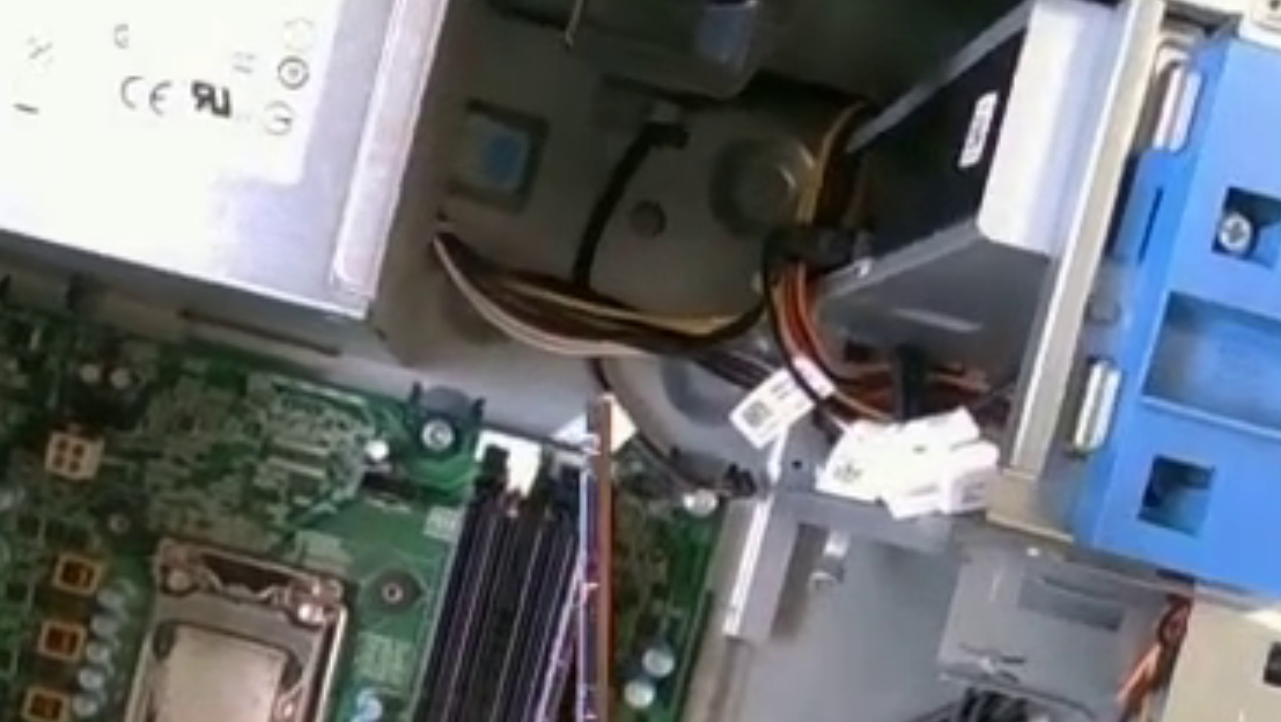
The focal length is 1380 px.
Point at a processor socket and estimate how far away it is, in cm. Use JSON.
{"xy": [248, 633], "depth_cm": 36.4}
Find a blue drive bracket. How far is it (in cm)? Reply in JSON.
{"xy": [1272, 234], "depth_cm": 21.5}
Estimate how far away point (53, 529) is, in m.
0.364
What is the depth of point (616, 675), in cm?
36.8
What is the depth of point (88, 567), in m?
0.358
